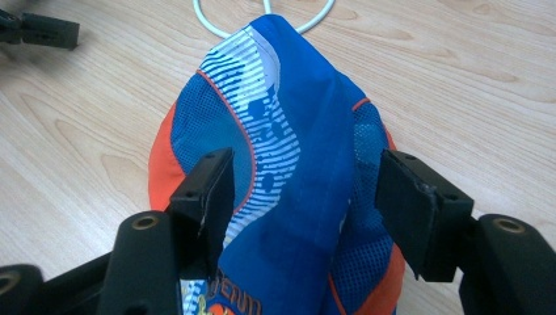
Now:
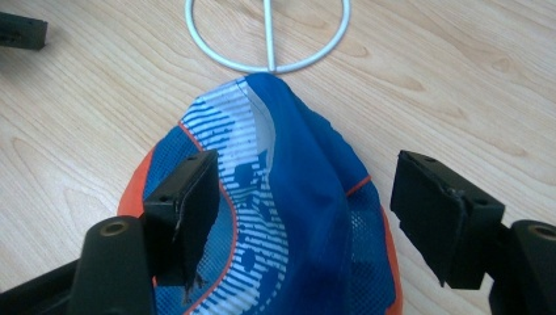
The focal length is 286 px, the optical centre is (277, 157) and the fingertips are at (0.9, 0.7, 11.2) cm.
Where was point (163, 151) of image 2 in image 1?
[185, 95]
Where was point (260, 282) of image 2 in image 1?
[280, 195]
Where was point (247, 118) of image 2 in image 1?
[254, 59]
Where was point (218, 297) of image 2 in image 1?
[243, 214]
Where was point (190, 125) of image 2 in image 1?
[207, 70]
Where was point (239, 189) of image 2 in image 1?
[253, 121]
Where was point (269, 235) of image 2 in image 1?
[284, 154]
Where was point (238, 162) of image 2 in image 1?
[250, 99]
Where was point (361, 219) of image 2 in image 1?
[364, 131]
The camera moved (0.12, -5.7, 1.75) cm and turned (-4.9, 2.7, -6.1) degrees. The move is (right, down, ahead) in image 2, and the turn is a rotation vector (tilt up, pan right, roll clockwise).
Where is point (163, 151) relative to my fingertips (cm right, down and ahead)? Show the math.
In image 1: (185, 95)
Lens distortion: small
Corrected for the turn = (185, 95) rotated by (4.9, -2.7, 6.1) degrees = (176, 57)
Shift in y = 57 - 151 = -94 px
Pixels from centre = 57 - 157 = -100 px
Depth = (focal length × move down - pixels from centre × move ahead) / shift = (286 × (-5.7) - (-100) × 1.75) / (-94) = (-1630.2 - (-175)) / (-94) = -1455.2 / (-94) = 15.5 cm
Right of the camera = (x - centre x) × depth / focal length = (163 - 277) × 15.5 / 286 = -6.2 cm
Down from the camera = (y - centre y) × depth / focal length = (151 - 157) × 15.5 / 286 = -0.3 cm
From the fingertips = (right, down, depth) - fingertips = (-6.2, -0.3, 15.5) - (0.9, 0.7, 11.2) = (-7.1, -1.0, 4.3) cm
Between the fingers? no
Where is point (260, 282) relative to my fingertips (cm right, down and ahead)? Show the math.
In image 1: (280, 195)
Lens distortion: small
Corrected for the turn = (280, 195) rotated by (4.9, -2.7, 6.1) degrees = (264, 170)
Shift in y = 170 - 282 = -112 px
Pixels from centre = 170 - 157 = 13 px
Depth = (focal length × move down - pixels from centre × move ahead) / shift = (286 × (-5.7) - 13 × 1.75) / (-112) = (-1630.2 - 22.75) / (-112) = -1652.95 / (-112) = 14.8 cm
Right of the camera = (x - centre x) × depth / focal length = (260 - 277) × 14.8 / 286 = -0.9 cm
Down from the camera = (y - centre y) × depth / focal length = (282 - 157) × 14.8 / 286 = 6.5 cm
From the fingertips = (right, down, depth) - fingertips = (-0.9, 6.5, 14.8) - (0.9, 0.7, 11.2) = (-1.8, 5.8, 3.6) cm
Between the fingers? no
